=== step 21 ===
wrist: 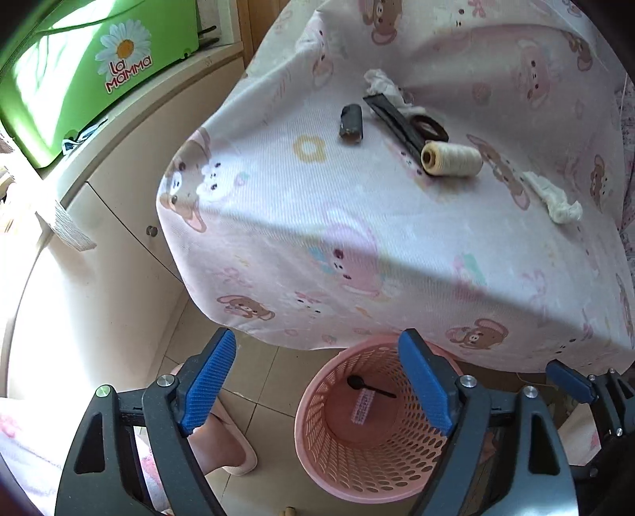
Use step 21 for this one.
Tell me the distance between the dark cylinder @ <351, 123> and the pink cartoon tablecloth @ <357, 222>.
91 mm.
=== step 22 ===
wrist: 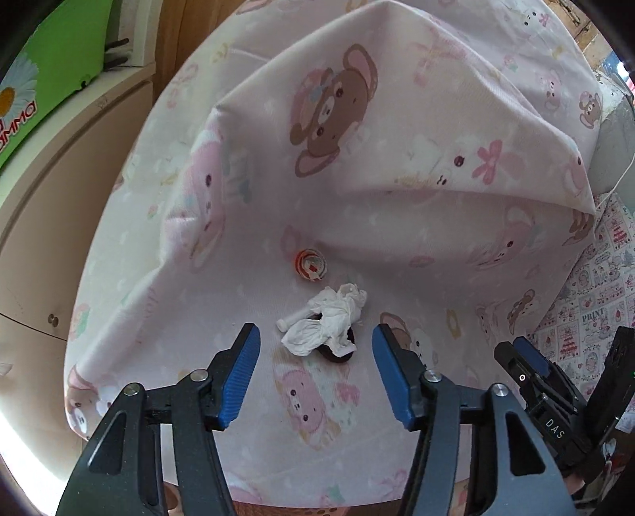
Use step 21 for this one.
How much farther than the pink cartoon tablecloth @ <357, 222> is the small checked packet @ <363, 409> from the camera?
270 mm.
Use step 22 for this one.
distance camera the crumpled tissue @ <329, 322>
163 mm.
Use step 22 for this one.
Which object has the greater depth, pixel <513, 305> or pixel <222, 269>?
Pixel <513, 305>.
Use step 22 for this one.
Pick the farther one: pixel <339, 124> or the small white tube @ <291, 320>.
The small white tube @ <291, 320>.
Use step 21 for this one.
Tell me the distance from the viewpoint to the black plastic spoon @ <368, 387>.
446 mm.
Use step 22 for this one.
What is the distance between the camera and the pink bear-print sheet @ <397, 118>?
130 mm.
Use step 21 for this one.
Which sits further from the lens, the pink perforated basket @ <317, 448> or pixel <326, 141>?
The pink perforated basket @ <317, 448>.
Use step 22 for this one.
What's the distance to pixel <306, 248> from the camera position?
200 mm.
